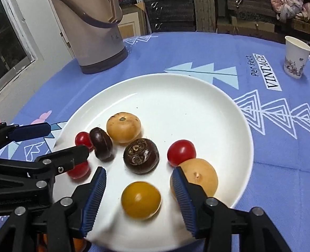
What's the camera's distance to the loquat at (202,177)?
13.0 cm.

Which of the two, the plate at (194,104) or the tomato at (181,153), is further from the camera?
The plate.

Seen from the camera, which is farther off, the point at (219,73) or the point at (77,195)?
The point at (219,73).

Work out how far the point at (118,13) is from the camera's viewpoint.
35.6 cm.

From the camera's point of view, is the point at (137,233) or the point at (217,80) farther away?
The point at (217,80).

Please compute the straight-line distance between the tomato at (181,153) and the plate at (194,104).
10.2 cm.

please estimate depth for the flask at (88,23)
31.0 cm.

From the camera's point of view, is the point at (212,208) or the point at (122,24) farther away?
The point at (122,24).

